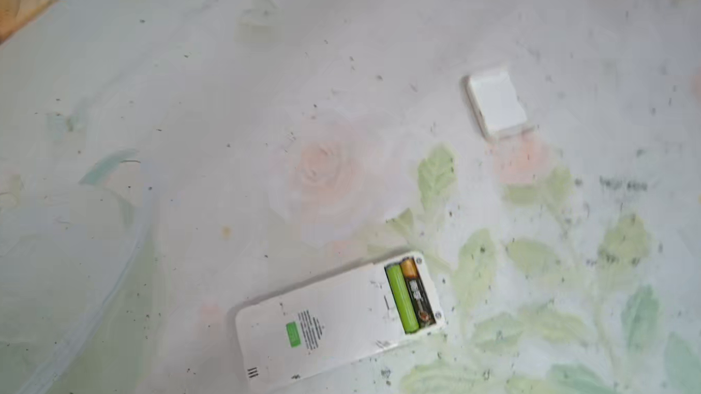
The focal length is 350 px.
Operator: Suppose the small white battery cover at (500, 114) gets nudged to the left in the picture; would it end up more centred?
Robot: yes
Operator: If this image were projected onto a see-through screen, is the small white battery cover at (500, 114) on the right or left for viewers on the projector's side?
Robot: right
